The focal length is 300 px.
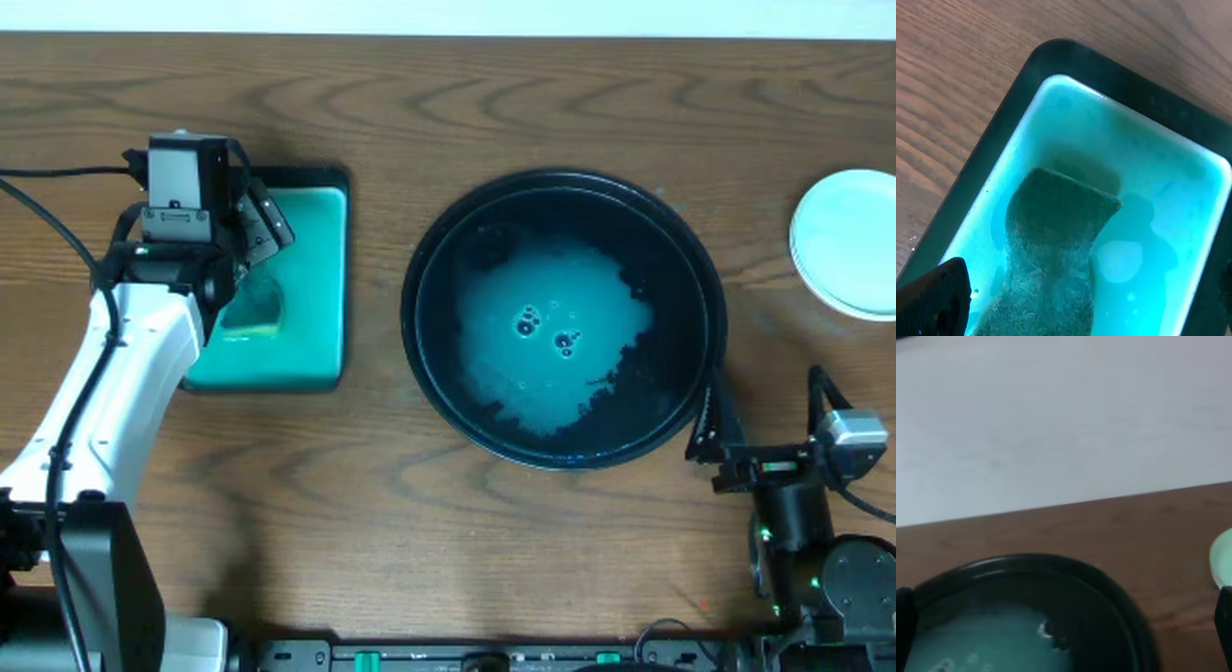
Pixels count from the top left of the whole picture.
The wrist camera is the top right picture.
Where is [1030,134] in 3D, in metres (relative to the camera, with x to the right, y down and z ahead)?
(-0.023, -0.024, 0.225)

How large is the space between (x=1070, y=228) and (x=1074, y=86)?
109mm

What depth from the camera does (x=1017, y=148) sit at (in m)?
0.223

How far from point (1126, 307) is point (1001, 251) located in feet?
0.313

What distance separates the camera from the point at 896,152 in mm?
220

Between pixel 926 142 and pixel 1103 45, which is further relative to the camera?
pixel 1103 45

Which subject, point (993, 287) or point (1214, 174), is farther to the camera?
point (1214, 174)

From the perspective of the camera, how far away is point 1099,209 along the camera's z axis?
19.0cm

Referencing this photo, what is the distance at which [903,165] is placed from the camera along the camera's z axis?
0.219m

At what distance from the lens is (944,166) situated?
0.221m

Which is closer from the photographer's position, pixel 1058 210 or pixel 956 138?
pixel 1058 210

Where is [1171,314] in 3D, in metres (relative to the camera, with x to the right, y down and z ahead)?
(0.078, 0.105, 0.210)

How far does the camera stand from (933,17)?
0.788 ft

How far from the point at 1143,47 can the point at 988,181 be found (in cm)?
16.8

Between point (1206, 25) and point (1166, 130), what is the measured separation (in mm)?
113

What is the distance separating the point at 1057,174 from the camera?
0.626 ft

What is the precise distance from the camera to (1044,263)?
0.598ft

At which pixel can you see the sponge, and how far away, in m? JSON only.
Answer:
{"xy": [1060, 252], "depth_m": 0.185}
